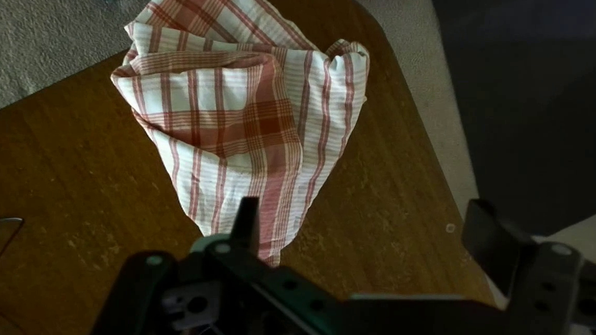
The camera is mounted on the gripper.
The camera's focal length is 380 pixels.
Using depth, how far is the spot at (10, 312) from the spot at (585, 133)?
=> about 1806 mm
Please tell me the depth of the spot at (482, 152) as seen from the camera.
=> about 1416 mm
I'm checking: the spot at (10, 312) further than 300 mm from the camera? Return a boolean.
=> true
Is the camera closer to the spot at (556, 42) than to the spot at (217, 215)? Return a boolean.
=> false
